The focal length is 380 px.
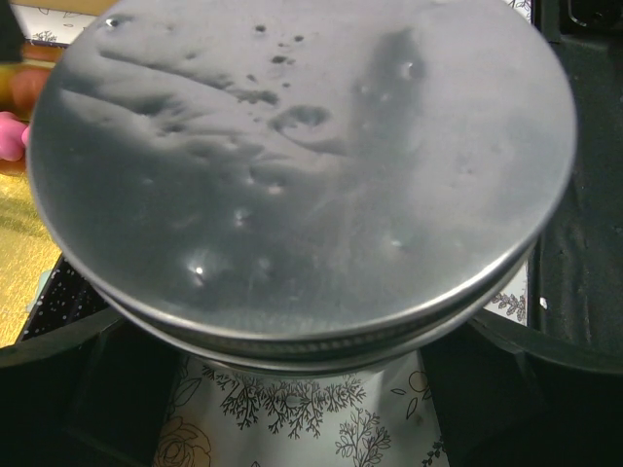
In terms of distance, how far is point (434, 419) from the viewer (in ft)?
0.44

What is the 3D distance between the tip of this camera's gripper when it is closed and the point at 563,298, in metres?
0.11

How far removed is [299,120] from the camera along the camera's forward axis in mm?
61

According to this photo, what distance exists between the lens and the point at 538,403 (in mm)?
69

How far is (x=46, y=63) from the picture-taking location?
0.473ft

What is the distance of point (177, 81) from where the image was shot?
6.3cm

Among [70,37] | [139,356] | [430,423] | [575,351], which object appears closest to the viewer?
[575,351]

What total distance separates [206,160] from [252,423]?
0.11 meters

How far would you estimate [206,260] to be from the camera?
0.05 meters

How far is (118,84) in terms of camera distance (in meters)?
0.06

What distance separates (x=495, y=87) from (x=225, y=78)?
0.04 m

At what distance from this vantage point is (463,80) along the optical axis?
0.209 feet

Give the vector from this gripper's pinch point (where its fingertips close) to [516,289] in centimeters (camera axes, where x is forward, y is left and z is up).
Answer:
(0.4, -8.8, -0.3)

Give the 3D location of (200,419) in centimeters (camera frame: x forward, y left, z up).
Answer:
(13.2, 3.6, -6.4)

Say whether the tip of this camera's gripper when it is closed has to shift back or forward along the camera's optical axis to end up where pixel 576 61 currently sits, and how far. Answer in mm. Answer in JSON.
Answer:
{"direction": "forward", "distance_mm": 64}

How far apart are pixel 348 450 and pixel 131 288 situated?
0.11 metres

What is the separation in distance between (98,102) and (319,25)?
41 mm

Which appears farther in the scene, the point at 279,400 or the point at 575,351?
the point at 279,400

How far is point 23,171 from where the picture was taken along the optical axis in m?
0.17

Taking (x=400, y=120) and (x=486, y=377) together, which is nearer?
(x=400, y=120)

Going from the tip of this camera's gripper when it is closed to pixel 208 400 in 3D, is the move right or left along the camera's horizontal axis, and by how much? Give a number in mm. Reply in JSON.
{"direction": "left", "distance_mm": 32}

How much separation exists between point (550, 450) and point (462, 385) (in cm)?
3.3

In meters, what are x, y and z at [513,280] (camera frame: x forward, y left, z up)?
(0.155, -0.086, -0.018)

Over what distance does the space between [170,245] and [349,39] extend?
0.05m

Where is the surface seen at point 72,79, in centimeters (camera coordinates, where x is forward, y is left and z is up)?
(6.2, 3.8, 2.6)

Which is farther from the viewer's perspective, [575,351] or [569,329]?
[569,329]

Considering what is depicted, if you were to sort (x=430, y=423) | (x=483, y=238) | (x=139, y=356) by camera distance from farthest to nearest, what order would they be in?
1. (x=430, y=423)
2. (x=139, y=356)
3. (x=483, y=238)
